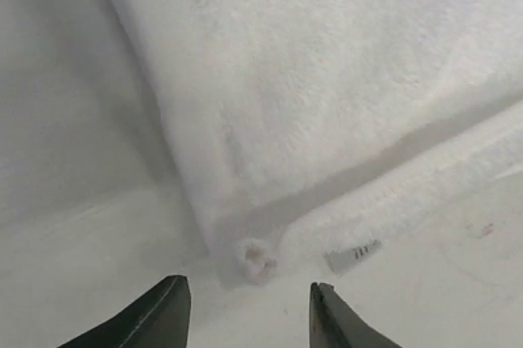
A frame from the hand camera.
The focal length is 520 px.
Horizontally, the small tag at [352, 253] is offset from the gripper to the right.
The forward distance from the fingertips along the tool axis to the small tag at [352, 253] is 0.060 meters.
